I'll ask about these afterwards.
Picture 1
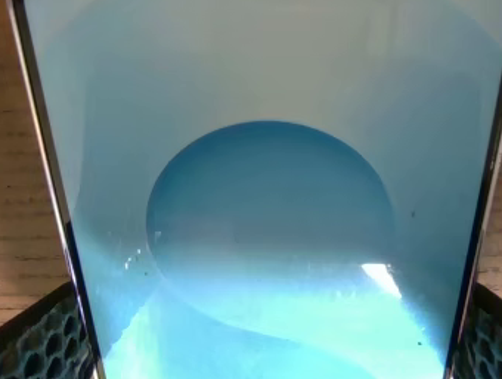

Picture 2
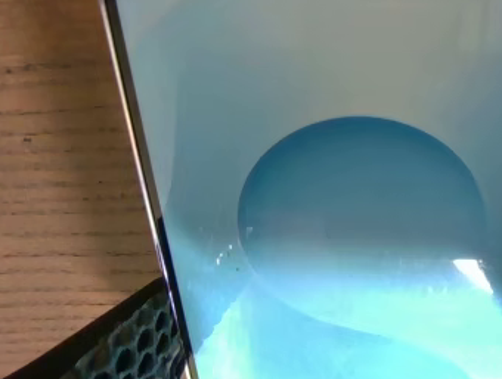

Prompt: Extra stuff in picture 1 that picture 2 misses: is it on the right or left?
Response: right

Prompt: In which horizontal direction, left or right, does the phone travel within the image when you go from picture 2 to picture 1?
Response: left

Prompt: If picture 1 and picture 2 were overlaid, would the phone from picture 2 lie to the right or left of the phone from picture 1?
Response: right

